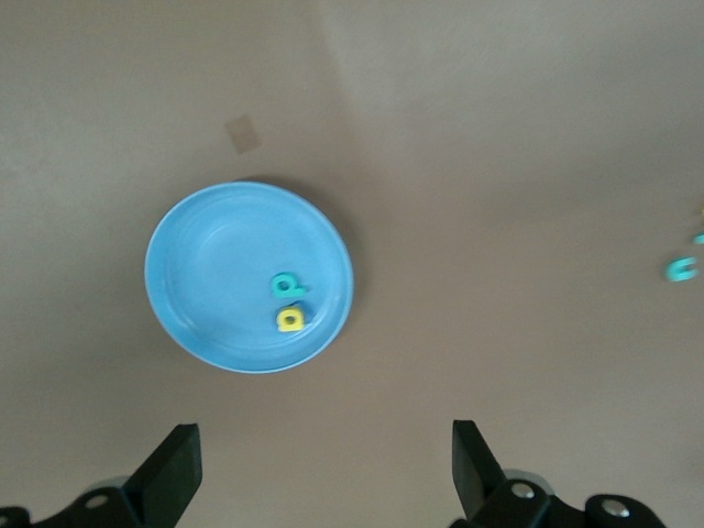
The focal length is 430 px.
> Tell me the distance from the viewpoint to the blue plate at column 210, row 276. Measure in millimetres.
423
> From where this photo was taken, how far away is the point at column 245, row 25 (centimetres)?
35.6
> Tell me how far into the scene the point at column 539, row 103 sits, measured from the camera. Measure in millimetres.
386
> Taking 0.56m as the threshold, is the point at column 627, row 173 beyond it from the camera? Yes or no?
No
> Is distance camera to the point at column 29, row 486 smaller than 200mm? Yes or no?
No
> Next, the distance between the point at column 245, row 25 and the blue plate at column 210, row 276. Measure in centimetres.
22.8
